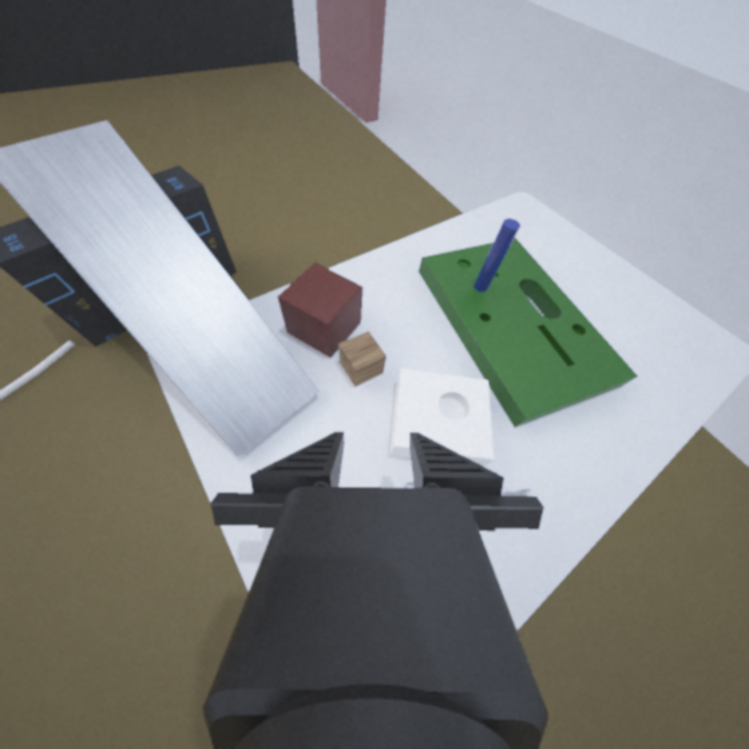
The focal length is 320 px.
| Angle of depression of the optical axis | 60 deg |
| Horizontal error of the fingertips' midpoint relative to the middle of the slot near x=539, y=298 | 7.7 inches |
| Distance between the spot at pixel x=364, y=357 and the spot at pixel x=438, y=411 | 2.3 inches |
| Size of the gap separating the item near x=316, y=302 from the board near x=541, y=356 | 2.8 inches |
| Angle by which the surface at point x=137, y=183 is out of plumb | 61 deg |
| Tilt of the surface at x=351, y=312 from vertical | 0 deg |
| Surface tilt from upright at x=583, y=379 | 90 deg |
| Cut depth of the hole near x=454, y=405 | 0.3 inches |
